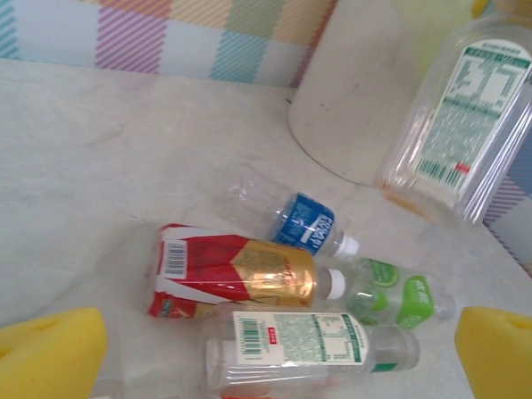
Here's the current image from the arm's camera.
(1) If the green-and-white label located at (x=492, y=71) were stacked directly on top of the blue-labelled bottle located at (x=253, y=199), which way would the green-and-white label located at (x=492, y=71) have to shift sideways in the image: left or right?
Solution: left
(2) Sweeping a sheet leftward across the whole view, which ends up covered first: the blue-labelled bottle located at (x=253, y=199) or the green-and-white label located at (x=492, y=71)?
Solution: the green-and-white label
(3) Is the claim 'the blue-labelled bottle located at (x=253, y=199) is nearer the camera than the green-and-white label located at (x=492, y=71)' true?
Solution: no
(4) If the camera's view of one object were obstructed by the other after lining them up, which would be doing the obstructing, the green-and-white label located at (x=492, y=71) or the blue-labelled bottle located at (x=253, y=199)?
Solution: the green-and-white label
